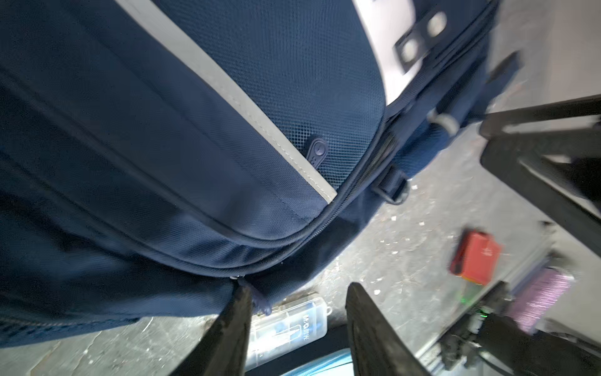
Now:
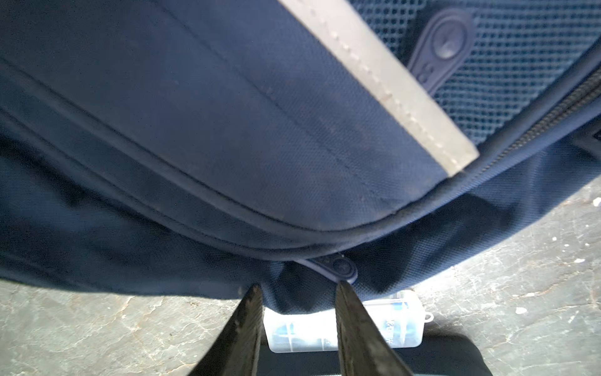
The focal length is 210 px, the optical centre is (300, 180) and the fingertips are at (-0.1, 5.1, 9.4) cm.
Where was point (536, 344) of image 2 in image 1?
[389, 314]
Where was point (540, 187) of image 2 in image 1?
[364, 210]
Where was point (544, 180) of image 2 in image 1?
[365, 207]
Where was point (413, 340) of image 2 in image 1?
[321, 332]
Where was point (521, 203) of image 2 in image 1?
[359, 218]
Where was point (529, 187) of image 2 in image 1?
[360, 210]
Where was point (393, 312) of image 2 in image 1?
[307, 310]
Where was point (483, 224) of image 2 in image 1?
[346, 231]
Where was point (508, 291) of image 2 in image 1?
[368, 280]
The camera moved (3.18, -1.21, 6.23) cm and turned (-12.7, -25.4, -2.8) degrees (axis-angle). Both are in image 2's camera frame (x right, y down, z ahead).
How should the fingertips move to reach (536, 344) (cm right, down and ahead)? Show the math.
Same point in image 1: (389, 314)
Lens distortion: small
With the camera's turn undone = (389, 314) rotated by (12.7, 25.4, 2.8) degrees = (502, 294)
Disparity in y = 294 - 344 = -50 px
Pixels from centre = 294 - 180 = 114 px
Depth = (focal length * move down - pixels from centre * move ahead) / disparity = (210 * (-1.21) - 114 * 6.23) / (-50) = (-254.1 - 710.22) / (-50) = -964.32 / (-50) = 19.3 cm
Right of the camera: about 21.7 cm
Down from the camera: about 14.2 cm
Offset = (right, down, depth) - fingertips = (21.7, 14.2, 19.3) - (-0.1, 5.1, 9.4) = (21.8, 9.1, 9.9) cm
Between the fingers? no
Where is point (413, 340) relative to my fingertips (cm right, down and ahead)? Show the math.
Same point in image 1: (321, 332)
Lens distortion: small
With the camera's turn undone = (321, 332) rotated by (12.7, 25.4, 2.8) degrees = (410, 288)
Disparity in y = 288 - 340 = -52 px
Pixels from centre = 288 - 180 = 108 px
Depth = (focal length * move down - pixels from centre * move ahead) / disparity = (210 * (-1.21) - 108 * 6.23) / (-52) = (-254.1 - 672.84) / (-52) = -926.94 / (-52) = 17.8 cm
Right of the camera: about 9.6 cm
Down from the camera: about 12.7 cm
Offset = (right, down, depth) - fingertips = (9.6, 12.7, 17.8) - (-0.1, 5.1, 9.4) = (9.7, 7.6, 8.4) cm
Between the fingers? no
